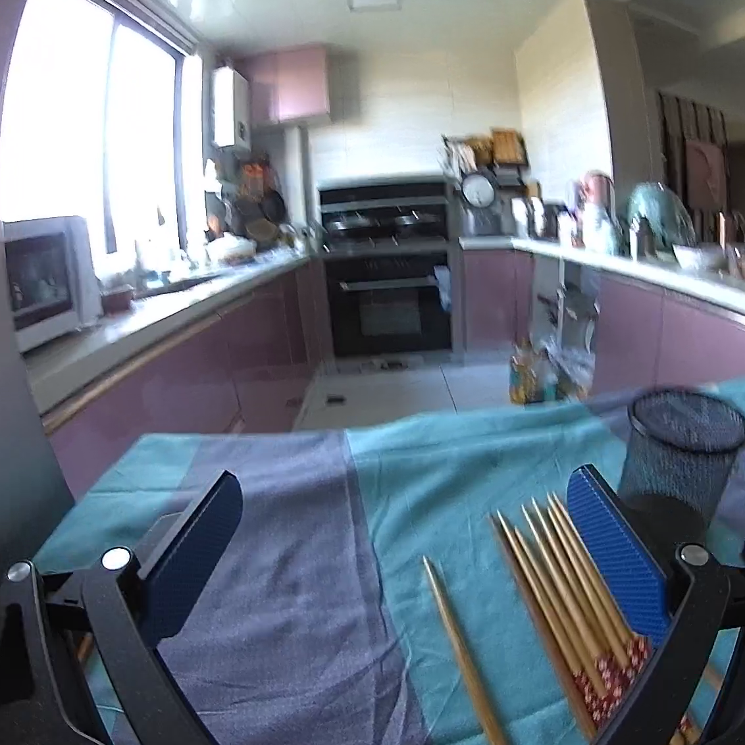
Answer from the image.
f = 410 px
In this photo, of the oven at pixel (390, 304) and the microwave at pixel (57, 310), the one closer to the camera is the microwave.
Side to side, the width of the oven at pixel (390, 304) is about 0.72 m.
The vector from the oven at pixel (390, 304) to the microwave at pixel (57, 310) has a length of 1.96 m.
